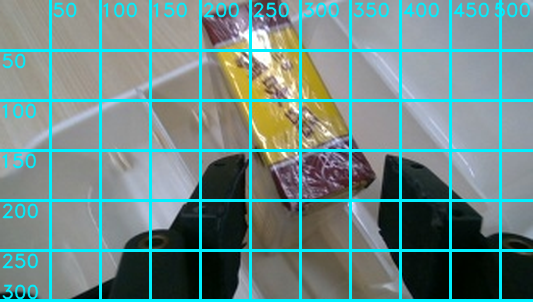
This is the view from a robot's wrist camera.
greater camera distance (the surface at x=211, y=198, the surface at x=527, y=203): the surface at x=527, y=203
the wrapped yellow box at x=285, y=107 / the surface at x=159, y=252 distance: 4.6 cm
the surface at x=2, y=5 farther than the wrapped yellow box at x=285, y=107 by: 15.4 cm
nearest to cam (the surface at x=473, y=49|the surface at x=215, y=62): the surface at x=215, y=62
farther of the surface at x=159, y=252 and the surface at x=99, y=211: the surface at x=99, y=211
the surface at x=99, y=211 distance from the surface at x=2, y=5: 16.6 cm
